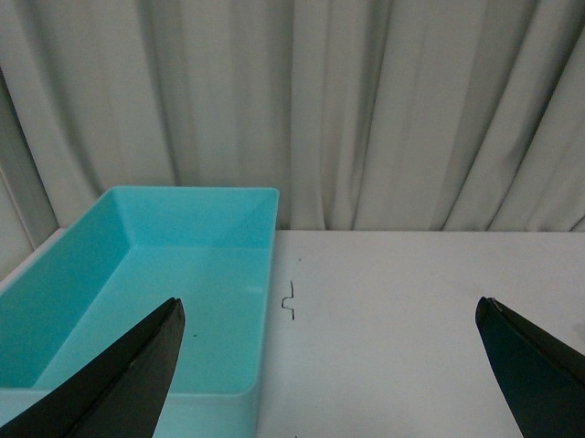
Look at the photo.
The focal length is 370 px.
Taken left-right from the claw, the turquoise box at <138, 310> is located 198 mm left.
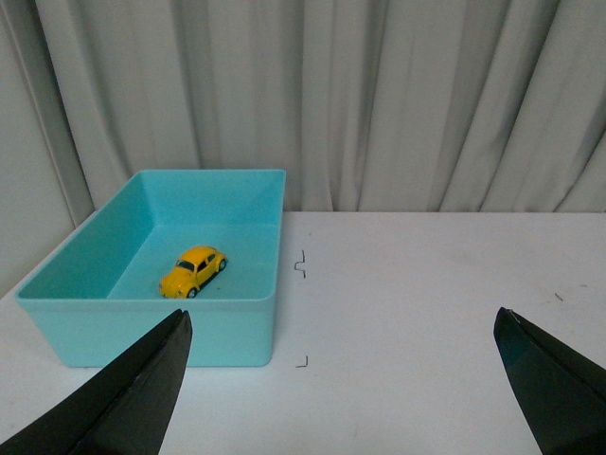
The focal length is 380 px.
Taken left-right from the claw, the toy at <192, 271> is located 141 mm left.
